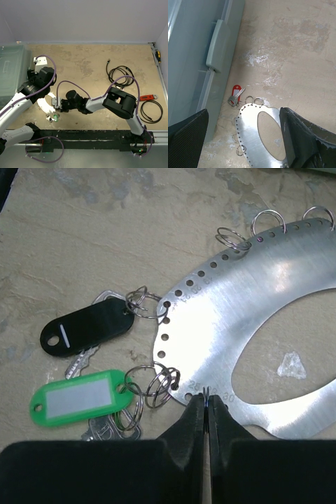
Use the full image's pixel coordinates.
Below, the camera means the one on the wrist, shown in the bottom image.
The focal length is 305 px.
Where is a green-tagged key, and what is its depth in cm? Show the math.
Position in the image: (80, 397)
Edge pixels: (30, 410), (125, 387)
Size in pixels = sqrt((125 - 30)^2 + (410 - 387)^2) = 98 px
Actual size: about 4.4 cm
Distance = focal length * actual size / size in pixels = 305 * 4.4 / 98 = 13.7 cm
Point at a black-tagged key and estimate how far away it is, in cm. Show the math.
Position in the image: (87, 328)
Edge pixels: (41, 346), (131, 311)
Size in pixels = sqrt((131 - 41)^2 + (346 - 311)^2) = 97 px
Actual size: about 4.8 cm
Distance = focal length * actual size / size in pixels = 305 * 4.8 / 97 = 15.1 cm
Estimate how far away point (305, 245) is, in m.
0.206
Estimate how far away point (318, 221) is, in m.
0.216
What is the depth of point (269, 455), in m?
0.033
